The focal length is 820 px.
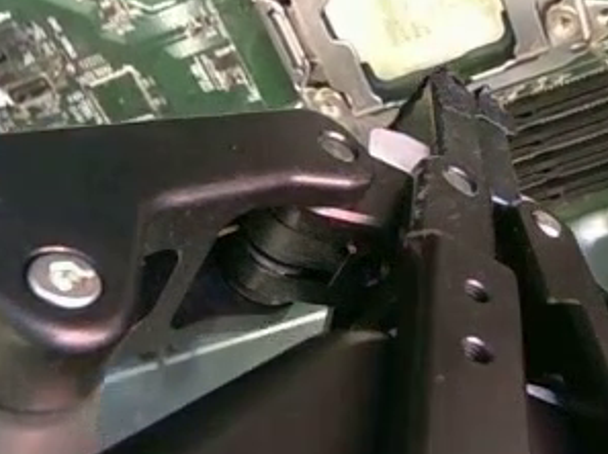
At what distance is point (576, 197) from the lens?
24.6 centimetres

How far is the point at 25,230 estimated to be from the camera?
0.08 meters

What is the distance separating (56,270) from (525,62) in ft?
0.58

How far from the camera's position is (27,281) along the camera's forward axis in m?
0.07

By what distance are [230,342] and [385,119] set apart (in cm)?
10.0

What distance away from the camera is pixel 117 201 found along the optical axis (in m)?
0.08

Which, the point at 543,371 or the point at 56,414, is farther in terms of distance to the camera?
the point at 543,371

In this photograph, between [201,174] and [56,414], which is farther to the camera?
[201,174]

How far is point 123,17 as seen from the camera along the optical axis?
0.751 feet

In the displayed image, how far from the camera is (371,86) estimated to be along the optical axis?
0.23m

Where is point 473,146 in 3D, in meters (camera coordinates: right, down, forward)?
(0.029, -0.014, 0.136)

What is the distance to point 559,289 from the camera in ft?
0.34

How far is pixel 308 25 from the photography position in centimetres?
21.8

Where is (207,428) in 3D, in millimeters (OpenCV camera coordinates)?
(-8, 17, 70)

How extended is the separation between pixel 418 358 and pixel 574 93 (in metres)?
0.17

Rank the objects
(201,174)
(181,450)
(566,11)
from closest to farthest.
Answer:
(181,450) < (201,174) < (566,11)

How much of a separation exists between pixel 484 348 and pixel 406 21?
0.481ft

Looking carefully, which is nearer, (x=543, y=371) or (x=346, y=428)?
(x=346, y=428)

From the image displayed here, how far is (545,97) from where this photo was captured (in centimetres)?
22.8

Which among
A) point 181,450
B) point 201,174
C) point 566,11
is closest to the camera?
point 181,450

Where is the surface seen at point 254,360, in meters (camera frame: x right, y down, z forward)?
(-0.016, 0.044, 0.275)

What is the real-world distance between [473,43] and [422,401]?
16.1cm

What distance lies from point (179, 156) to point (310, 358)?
1.15 inches
